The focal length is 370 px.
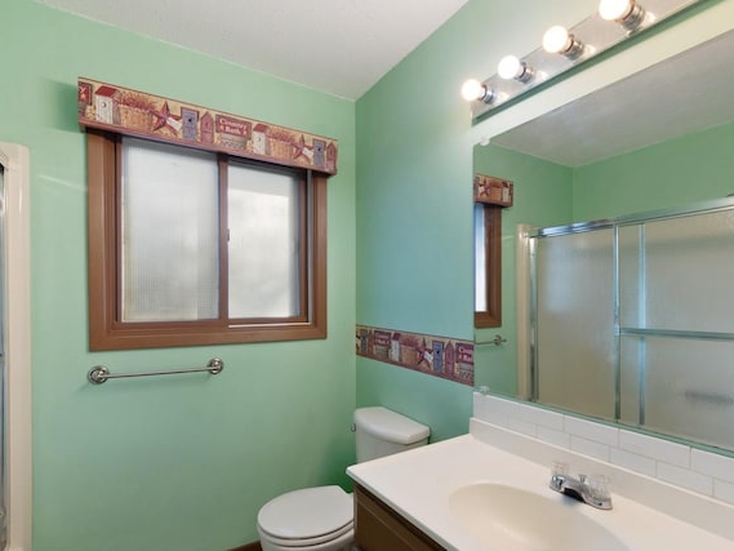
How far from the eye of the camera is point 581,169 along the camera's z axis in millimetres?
1053

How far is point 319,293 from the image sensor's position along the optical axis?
1982mm

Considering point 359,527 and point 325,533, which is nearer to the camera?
point 359,527

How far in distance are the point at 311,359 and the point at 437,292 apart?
82 centimetres

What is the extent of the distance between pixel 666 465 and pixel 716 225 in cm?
56

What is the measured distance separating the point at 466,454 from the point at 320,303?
3.51 feet

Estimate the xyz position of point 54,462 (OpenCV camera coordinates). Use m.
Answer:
(-1.18, 0.71, 1.45)

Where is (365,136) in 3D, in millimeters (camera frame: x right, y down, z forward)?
(-4, -748, 2001)

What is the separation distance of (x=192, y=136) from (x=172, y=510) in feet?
5.33

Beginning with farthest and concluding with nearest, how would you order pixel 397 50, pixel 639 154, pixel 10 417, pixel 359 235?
pixel 359 235 > pixel 397 50 > pixel 10 417 > pixel 639 154

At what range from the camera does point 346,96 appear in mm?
2051

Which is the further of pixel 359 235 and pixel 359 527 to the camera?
pixel 359 235

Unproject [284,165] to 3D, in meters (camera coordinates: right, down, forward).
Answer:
(-0.42, -0.56, 1.91)

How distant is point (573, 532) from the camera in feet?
2.81

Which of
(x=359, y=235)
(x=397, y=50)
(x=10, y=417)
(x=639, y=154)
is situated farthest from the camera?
(x=359, y=235)

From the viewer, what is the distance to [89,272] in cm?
150

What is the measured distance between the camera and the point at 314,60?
1738 millimetres

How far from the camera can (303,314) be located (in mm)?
2028

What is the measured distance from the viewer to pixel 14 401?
135 centimetres

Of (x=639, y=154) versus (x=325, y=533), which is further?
(x=325, y=533)

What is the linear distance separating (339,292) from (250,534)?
4.09 feet

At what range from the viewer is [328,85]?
1951mm

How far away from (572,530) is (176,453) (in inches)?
60.9
